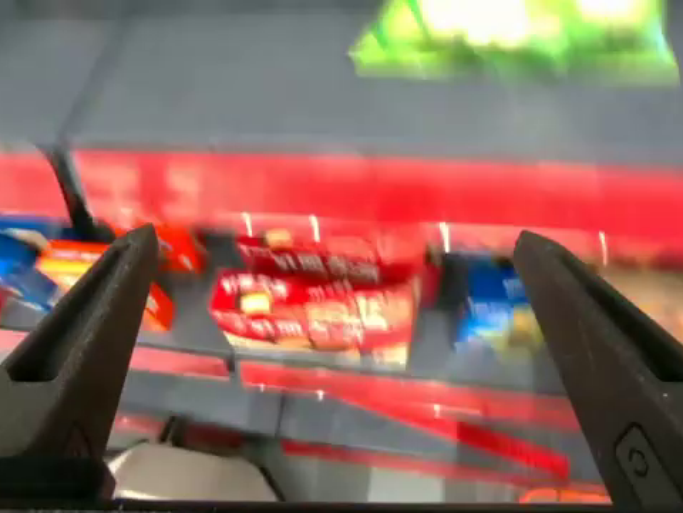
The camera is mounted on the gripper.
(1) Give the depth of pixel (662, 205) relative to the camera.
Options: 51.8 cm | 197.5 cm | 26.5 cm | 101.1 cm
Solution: 26.5 cm
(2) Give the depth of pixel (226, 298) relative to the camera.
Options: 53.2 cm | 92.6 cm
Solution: 53.2 cm
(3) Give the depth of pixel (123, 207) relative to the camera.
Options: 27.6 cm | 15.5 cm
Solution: 27.6 cm
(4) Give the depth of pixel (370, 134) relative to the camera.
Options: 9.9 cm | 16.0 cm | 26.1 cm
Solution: 26.1 cm
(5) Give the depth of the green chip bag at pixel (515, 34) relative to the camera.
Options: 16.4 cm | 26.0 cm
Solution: 26.0 cm
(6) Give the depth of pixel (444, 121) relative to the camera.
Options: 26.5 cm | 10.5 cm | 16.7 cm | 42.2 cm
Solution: 26.5 cm
